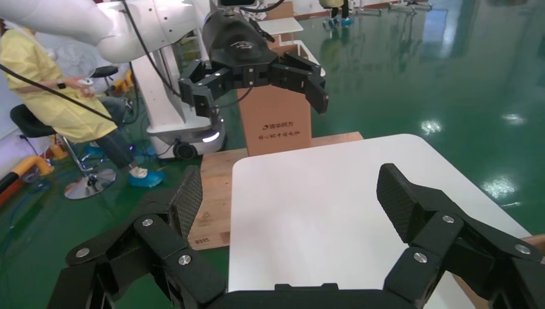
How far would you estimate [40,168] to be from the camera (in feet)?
8.267

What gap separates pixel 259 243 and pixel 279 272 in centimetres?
7.8

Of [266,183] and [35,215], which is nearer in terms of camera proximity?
[266,183]

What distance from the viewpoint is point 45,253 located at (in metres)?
1.758

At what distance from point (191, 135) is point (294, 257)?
1.870 meters

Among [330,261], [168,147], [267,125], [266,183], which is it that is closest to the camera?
[330,261]

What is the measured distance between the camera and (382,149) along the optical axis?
2.716 ft

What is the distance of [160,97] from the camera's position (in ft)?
6.808

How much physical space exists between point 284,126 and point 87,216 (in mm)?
1571

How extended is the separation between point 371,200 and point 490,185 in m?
1.457

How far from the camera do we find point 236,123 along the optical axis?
2707 mm

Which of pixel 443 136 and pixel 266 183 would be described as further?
pixel 443 136

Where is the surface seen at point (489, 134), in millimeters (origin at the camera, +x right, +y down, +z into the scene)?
(1582, -172, 2042)

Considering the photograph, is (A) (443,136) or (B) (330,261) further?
(A) (443,136)

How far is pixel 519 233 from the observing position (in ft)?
1.737

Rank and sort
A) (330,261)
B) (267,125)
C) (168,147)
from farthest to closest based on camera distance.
(168,147) > (267,125) > (330,261)

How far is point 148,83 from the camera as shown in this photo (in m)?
2.008

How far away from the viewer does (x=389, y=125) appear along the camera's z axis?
7.411 feet

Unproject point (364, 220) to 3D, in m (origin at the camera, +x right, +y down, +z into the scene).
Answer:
(0.198, 0.139, 0.618)

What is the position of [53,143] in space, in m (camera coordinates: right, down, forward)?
(-2.145, -0.139, 2.697)

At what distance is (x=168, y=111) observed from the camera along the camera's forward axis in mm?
2140

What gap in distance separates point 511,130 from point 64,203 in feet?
11.236

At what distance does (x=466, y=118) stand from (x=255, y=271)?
94.10 inches
